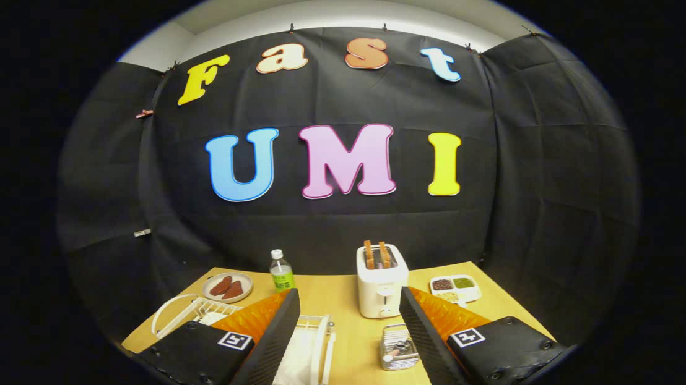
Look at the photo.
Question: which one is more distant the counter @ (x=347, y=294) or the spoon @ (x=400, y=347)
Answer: the counter

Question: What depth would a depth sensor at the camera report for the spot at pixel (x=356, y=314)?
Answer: 44.9 centimeters

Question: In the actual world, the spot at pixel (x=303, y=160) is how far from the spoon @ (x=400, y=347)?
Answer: 70.0 centimeters

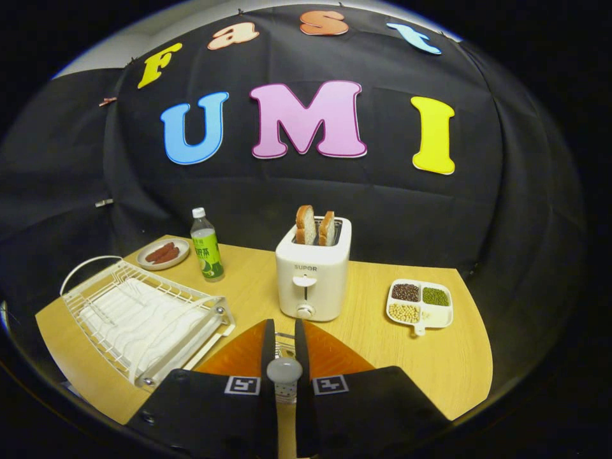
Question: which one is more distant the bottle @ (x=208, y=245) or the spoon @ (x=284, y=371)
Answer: the bottle

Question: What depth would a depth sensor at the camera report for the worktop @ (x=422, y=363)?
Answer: 23.3 centimeters

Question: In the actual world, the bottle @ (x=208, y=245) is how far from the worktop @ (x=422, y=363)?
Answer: 51.6 centimeters

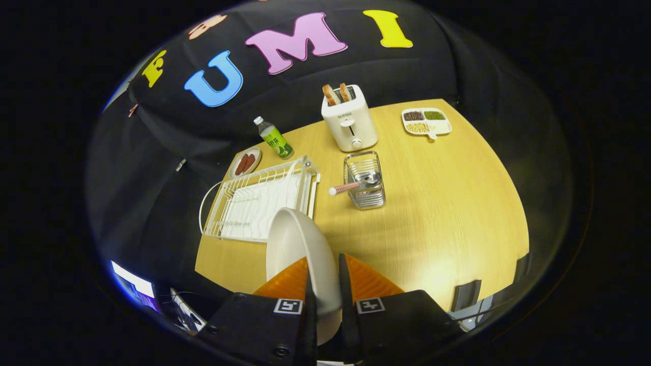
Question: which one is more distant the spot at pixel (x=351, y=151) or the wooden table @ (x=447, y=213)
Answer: the spot at pixel (x=351, y=151)

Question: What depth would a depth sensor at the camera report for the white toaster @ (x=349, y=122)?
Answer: 37.8 centimeters

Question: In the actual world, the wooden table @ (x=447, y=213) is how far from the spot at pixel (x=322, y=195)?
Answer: 31.0 centimeters

